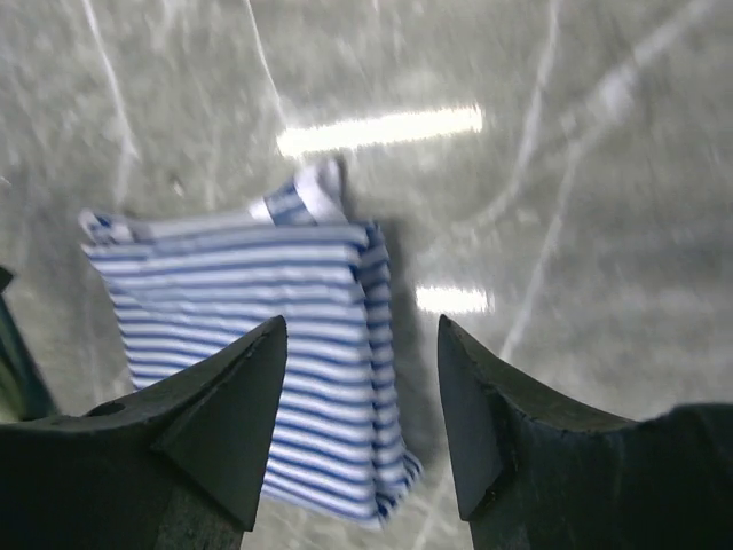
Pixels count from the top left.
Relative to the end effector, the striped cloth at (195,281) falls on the left.
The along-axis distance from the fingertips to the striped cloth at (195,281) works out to 7.3 cm.
